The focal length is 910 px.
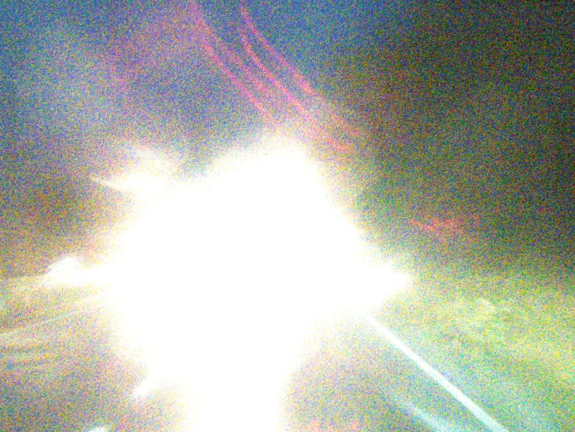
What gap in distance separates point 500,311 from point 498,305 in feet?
1.79

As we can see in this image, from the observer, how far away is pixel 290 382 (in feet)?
34.5

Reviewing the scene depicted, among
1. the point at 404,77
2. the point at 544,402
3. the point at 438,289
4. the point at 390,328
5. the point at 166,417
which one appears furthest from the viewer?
the point at 404,77

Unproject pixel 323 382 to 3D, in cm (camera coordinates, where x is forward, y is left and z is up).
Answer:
(1029, -42, -180)

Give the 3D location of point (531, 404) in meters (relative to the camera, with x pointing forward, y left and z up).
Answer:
(9.08, -2.48, -1.81)

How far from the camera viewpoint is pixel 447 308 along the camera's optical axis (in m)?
19.7

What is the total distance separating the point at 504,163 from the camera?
26.2 meters

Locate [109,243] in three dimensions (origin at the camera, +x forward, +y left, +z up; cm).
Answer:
(3331, 645, -93)

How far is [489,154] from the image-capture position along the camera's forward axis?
27652 millimetres

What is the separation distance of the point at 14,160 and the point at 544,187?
2506 centimetres

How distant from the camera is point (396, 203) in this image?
43.7 meters

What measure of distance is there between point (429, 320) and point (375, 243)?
120ft

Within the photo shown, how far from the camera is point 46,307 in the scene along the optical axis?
73.9 ft

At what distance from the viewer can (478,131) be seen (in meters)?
27.1

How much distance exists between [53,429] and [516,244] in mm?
17020

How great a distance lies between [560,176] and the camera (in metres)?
22.2

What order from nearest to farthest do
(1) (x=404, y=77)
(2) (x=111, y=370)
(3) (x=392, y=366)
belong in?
1. (2) (x=111, y=370)
2. (3) (x=392, y=366)
3. (1) (x=404, y=77)

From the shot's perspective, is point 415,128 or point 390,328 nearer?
point 390,328

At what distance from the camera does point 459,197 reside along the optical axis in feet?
113

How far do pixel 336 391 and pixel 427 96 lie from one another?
21.3m

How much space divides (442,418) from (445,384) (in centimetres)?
222

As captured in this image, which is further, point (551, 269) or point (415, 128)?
point (415, 128)

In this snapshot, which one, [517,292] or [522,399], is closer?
[522,399]
